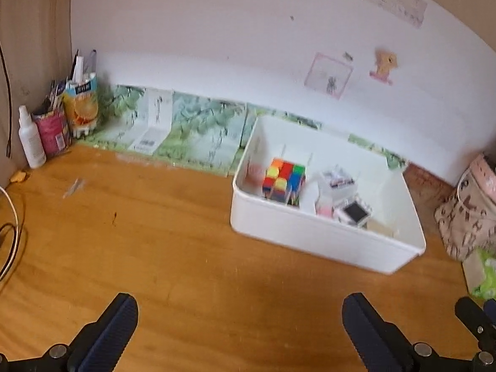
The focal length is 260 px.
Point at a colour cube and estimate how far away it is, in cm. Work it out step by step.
Pixel: (284, 178)
Edges: (265, 176), (301, 186)
Size in the image = sqrt((301 - 265)^2 + (186 - 176)^2) = 37 px
Physical size ≈ 5.8 cm
Distance from the camera = focal length * physical size / size in the image = 260 * 5.8 / 37 = 40.8 cm
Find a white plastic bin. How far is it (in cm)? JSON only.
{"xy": [258, 217], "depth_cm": 34.6}
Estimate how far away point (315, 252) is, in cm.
38.0
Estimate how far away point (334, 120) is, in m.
0.450
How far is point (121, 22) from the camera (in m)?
0.356
